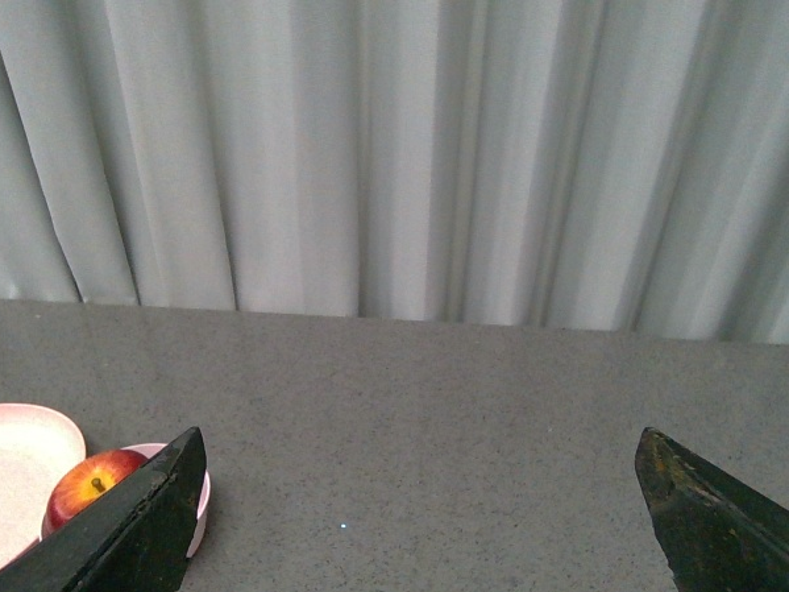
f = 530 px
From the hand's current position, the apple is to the left.
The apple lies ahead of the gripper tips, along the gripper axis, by 17.0 cm.
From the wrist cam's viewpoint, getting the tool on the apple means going down.
